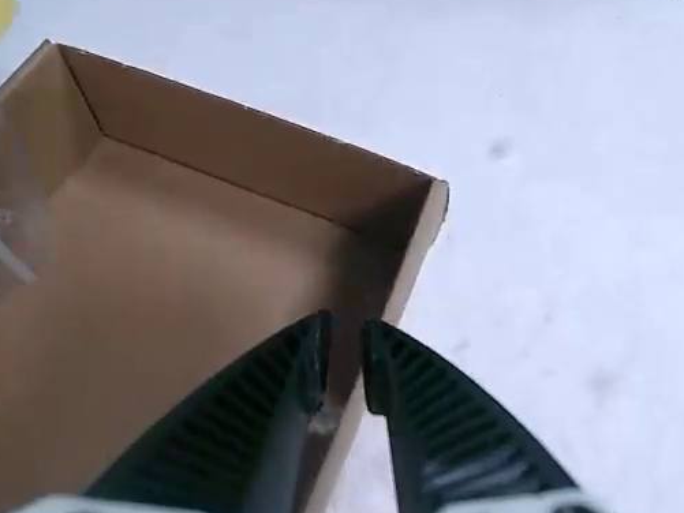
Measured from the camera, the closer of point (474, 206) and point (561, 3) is point (474, 206).
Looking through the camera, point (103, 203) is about eleven inches away.
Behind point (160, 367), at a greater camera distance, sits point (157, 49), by four inches.
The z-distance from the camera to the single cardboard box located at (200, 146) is eleven inches.
